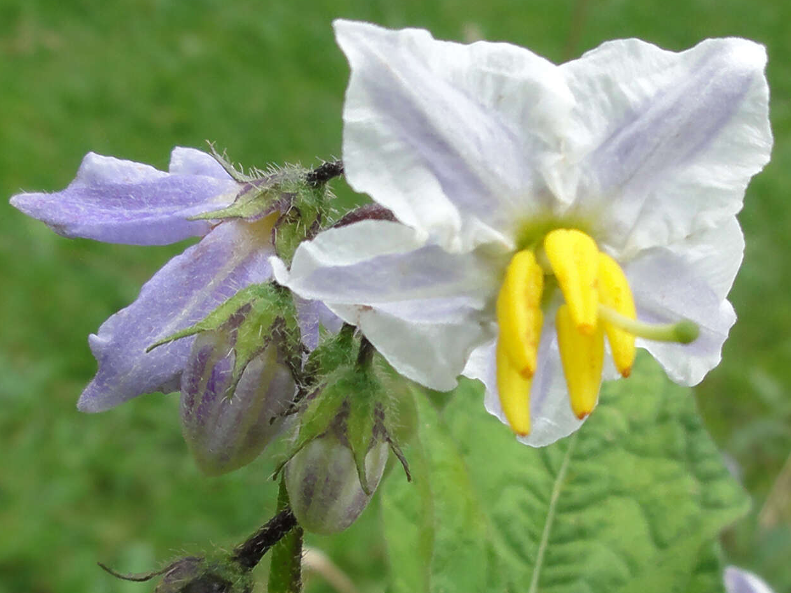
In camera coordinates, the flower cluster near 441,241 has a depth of 10.8cm.
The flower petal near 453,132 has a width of 1.2cm.
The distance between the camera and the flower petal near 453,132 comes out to 10.8cm.
